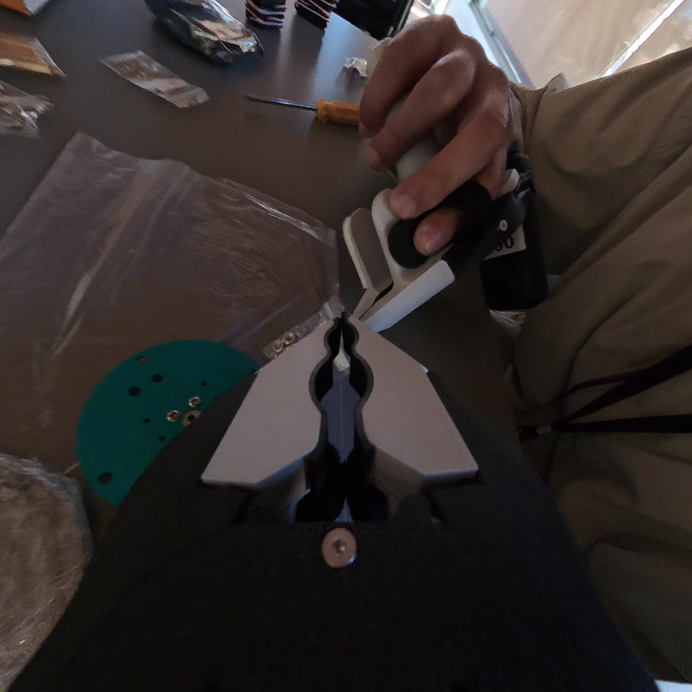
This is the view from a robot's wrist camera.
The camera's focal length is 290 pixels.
Prompt: Which of these two is further from the camera: the point at 185,415, the point at 574,122?
Response: the point at 574,122

Prompt: Tell me which of the point at 553,126 and the point at 495,493 sits nearer to the lens.
Response: the point at 495,493

Prompt: how far between the point at 495,493 and the point at 592,323
Round it.
Response: 30cm

Prompt: Find the distance between the point at 592,323 and the camera. Round it.
Response: 28cm

Prompt: Out of the point at 417,21 and the point at 615,497, which one is the farther away?
Response: the point at 615,497

